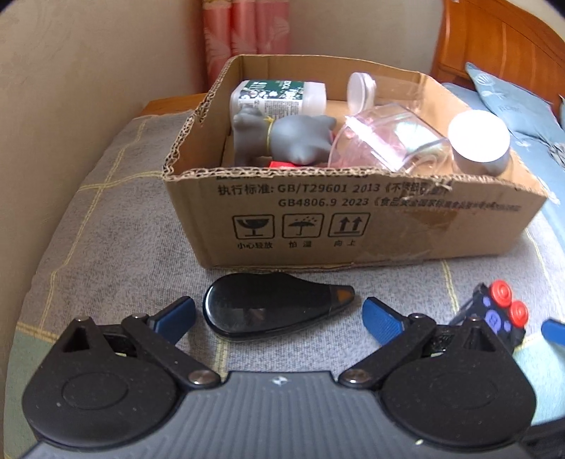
**the depth at the cardboard box located at (353, 212)?**
The depth is 12.3cm.

**the depth at the surface at (313, 69)?**
The depth is 27.2cm.

**the depth at the glossy black teardrop case located at (268, 311)?**
The depth is 13.3cm.

**the depth at the surface at (294, 11)?**
The depth is 84.9cm.

**the depth at the surface at (283, 404)?**
The depth is 5.1cm.

**the depth at the surface at (478, 91)?**
The depth is 75.5cm.

**Between the surface at (457, 311) and the surface at (193, 85), which is nearer the lens?**
The surface at (457, 311).

**Say the depth of the surface at (334, 344).**
That's 13.7cm.

